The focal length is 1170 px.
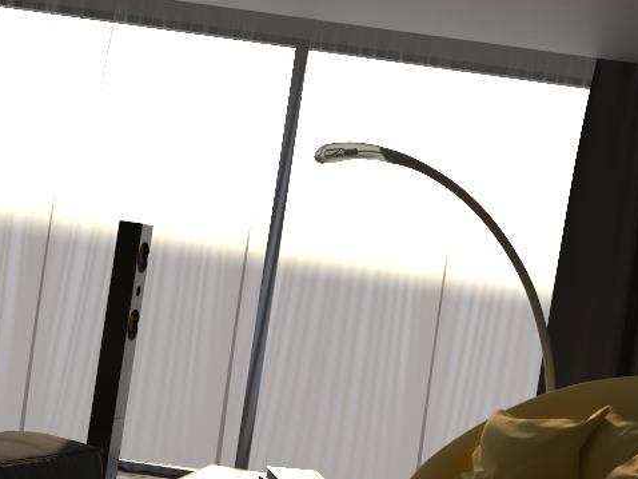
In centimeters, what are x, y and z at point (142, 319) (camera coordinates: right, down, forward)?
(-97, 45, 659)

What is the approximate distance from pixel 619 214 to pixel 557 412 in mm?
1477

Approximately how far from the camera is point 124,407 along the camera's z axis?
3564 millimetres

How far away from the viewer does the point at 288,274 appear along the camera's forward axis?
650cm

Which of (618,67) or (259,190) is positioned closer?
(618,67)

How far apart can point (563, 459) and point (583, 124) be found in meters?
2.20

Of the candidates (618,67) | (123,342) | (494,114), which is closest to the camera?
(123,342)

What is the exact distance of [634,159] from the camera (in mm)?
5936

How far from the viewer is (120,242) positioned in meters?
3.52

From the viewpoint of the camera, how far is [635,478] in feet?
12.9

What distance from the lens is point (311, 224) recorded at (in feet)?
21.4

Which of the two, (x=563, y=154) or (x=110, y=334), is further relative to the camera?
(x=563, y=154)

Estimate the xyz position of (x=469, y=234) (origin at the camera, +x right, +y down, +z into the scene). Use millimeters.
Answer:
(830, -29, 6439)

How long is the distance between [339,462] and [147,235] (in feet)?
10.3

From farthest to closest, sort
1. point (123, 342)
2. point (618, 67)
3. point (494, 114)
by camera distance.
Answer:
point (494, 114) → point (618, 67) → point (123, 342)

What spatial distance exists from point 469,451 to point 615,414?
65 centimetres

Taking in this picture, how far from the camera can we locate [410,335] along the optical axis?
6.43 meters

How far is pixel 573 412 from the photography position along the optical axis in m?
4.87

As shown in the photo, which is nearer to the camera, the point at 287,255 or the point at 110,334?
the point at 110,334

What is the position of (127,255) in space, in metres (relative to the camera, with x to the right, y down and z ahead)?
(-0.56, 0.05, 3.51)

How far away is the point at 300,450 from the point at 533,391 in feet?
4.31

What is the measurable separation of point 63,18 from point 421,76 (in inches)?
79.0

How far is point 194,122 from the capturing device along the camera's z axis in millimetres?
6605
